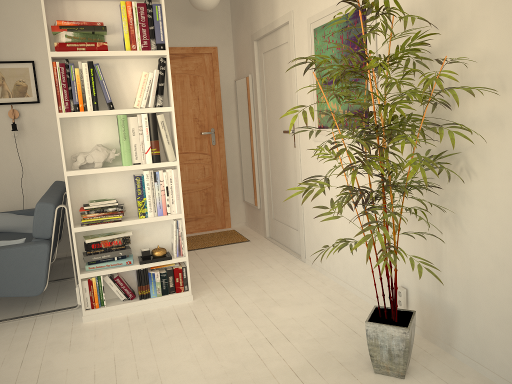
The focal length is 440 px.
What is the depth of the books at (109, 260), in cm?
298.4
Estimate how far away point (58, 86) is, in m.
2.755
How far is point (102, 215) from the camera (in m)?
2.946
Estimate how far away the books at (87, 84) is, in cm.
280.3
